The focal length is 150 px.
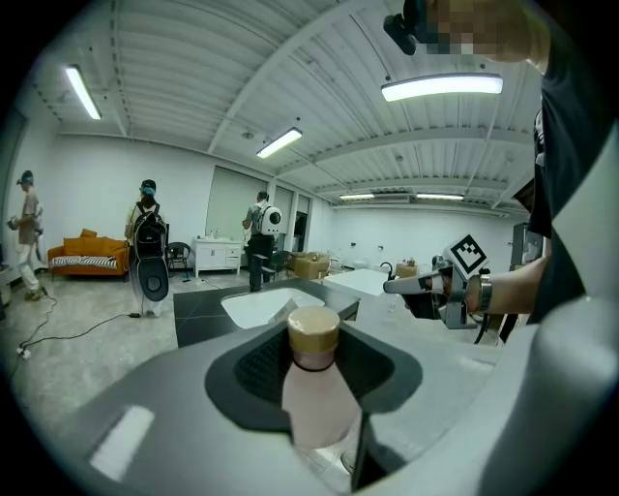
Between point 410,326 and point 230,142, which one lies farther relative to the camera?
point 230,142

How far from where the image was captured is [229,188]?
3204mm

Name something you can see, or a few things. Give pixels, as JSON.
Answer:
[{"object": "bottle", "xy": [312, 387]}]

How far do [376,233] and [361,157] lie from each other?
116.36 inches

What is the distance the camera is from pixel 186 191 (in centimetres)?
243.0

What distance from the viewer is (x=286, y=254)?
3395mm

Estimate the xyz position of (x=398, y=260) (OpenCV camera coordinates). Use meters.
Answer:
(2.940, 0.355, 4.461)

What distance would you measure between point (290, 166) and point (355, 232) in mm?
3350

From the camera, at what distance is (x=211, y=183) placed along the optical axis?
9.228 ft

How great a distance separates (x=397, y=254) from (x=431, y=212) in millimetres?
1787

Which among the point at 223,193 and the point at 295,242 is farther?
the point at 295,242

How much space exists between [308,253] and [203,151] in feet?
11.82

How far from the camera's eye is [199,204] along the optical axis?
106.60 inches

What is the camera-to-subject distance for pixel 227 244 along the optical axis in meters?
2.89

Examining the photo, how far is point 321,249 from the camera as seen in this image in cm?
565.1

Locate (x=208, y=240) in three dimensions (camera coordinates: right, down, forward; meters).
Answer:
(-2.059, -0.176, 2.570)

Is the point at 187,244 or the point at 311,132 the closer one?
the point at 311,132

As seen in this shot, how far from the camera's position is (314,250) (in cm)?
540.3
